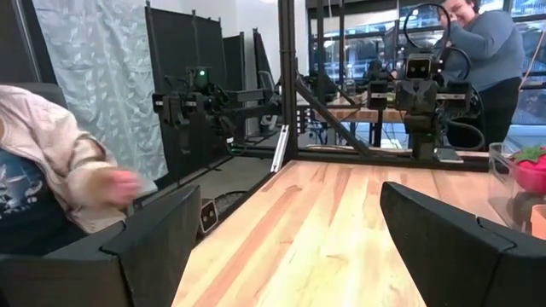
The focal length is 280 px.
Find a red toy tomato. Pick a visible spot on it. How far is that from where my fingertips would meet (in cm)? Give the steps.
Where the fingertips would meet: at (298, 198), depth ≈ 10.9 cm
Red toy tomato: at (530, 159), depth ≈ 40.1 cm
Ahead = object depth - fingertip depth = 40.1 - 10.9 = 29.2 cm
Right of the fingertips ≈ 36.8 cm
Down from the fingertips ≈ -0.7 cm
Straight-line distance = sqrt(ahead^2 + right^2 + down^2) = sqrt(29.2^2 + 36.8^2 + (-0.7)^2) = 47.0 cm
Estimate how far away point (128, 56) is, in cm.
234.4
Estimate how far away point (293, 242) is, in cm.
43.1
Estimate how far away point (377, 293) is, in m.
0.32
